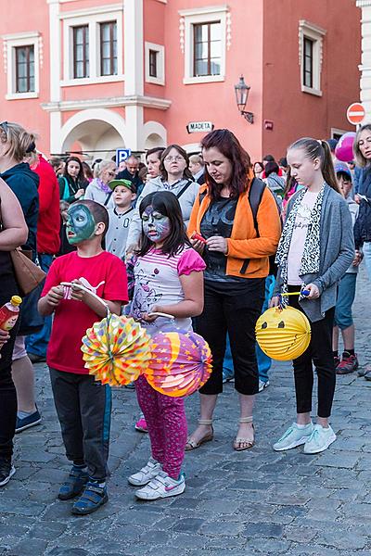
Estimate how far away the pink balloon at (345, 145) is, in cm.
979.7
